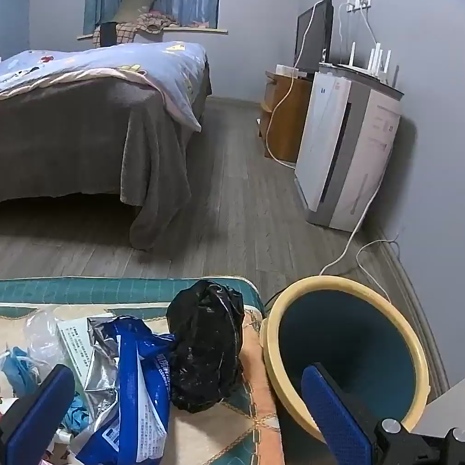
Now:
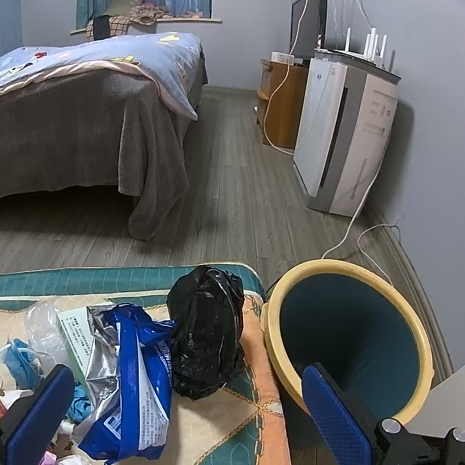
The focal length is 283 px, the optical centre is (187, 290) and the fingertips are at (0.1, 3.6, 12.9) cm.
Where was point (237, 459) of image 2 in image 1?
out of view
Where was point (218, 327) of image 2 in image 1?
[218, 342]
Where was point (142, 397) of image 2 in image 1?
[141, 410]
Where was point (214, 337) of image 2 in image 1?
[214, 352]
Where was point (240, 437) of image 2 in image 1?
[236, 451]
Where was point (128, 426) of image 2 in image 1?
[127, 437]
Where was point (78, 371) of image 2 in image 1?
[77, 382]
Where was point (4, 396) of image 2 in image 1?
[2, 404]
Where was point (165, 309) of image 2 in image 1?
[164, 321]
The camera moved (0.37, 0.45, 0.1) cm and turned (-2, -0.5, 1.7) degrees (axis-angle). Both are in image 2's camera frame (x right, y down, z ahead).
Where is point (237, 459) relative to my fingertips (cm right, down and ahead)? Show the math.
Same point in image 1: out of view, so can't triangulate
Estimated depth ≈ 23.6 cm
Right of the camera ≈ 4.8 cm
Down from the camera ≈ 16.3 cm
Offset = (right, down, depth) − fingertips = (4.8, 16.3, 23.6) − (0.1, 3.6, 12.9) = (4.7, 12.7, 10.7) cm
Between the fingers? no
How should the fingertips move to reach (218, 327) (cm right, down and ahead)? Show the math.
Same point in image 1: (218, 342)
Lens distortion: small
Corrected for the turn = (218, 342) rotated by (2, 0.5, -1.7) degrees = (222, 331)
Disparity in x = 222 − 218 = 4 px, too small to triangulate
Estimated depth ≈ 25.9 cm
Right of the camera = (x − centre x) × depth / focal length = (218 − 187) × 25.9 / 283 = 2.8 cm
Down from the camera = (y − centre y) × depth / focal length = (327 − 290) × 25.9 / 283 = 3.4 cm
Offset = (right, down, depth) − fingertips = (2.8, 3.4, 25.9) − (0.1, 3.6, 12.9) = (2.7, -0.2, 13.0) cm
Between the fingers? no
